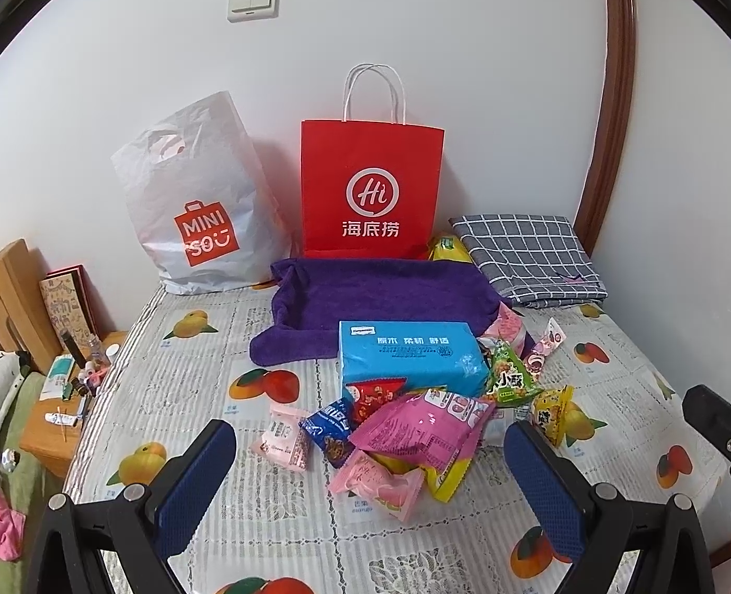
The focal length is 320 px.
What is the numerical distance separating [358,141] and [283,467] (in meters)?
0.442

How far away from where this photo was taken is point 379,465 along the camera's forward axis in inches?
10.14

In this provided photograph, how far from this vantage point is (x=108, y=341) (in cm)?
61.7

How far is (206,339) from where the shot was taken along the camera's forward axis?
1.330 ft

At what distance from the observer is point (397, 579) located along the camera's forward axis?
17.4 cm

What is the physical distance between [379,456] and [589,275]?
62.9cm

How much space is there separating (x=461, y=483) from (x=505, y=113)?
0.660m

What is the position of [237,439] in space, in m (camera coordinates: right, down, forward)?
(-0.129, 0.139, 0.280)

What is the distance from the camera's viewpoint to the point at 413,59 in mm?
467

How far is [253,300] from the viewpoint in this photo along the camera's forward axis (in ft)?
1.599

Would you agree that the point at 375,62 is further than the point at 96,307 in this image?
No

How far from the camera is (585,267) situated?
62.0 centimetres

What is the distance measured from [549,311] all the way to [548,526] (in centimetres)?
54.5

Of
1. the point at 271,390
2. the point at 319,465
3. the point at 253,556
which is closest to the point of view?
the point at 253,556

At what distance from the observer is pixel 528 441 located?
0.279 feet

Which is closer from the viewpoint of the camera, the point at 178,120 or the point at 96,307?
the point at 178,120

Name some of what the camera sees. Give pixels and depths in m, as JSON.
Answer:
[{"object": "big pink packet", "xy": [423, 429], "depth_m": 0.246}, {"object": "purple towel", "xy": [376, 293], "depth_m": 0.525}, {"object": "red paper bag", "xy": [371, 188], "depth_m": 0.496}, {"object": "blue tissue pack", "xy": [408, 355], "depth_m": 0.317}, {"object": "folded checked cloth", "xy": [528, 253], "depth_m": 0.613}, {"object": "white plastic bag", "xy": [198, 204], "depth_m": 0.418}]

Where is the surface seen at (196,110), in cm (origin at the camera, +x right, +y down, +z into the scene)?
(-21.7, -24.8, 32.4)
